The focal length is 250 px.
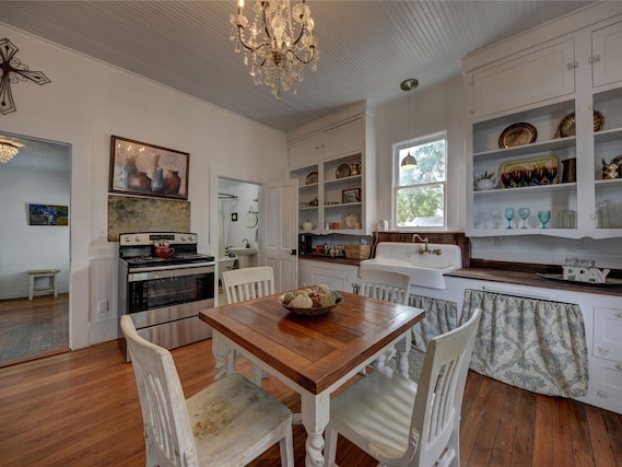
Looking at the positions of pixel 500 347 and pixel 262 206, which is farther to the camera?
pixel 262 206

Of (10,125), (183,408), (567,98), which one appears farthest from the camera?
(10,125)

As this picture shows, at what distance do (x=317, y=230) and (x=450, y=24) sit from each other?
275 centimetres

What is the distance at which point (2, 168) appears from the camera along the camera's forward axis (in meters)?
4.60

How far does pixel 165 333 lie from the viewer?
2.56 meters

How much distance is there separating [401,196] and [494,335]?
1.90 metres

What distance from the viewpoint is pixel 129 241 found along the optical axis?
9.07 ft

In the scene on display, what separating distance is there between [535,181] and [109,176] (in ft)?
13.9

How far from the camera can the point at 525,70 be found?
214 cm

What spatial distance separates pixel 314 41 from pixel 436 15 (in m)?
1.25

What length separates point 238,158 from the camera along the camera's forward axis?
150 inches

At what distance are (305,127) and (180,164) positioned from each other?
6.43 feet

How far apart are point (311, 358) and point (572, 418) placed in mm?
1993

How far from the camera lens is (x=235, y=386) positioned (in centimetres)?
123

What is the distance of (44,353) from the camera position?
2.46m

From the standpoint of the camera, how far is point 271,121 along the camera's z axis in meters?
3.98

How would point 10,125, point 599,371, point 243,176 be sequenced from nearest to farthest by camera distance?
point 599,371
point 10,125
point 243,176

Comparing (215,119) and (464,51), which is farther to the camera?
(215,119)

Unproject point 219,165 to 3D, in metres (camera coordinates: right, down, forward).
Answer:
(-1.29, -0.97, 3.60)

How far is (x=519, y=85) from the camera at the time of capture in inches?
84.9

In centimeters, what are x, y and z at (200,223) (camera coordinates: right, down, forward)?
(-147, -13, 342)

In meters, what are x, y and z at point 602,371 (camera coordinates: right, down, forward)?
(1.99, 0.93, 1.62)

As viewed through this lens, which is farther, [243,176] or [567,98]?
[243,176]
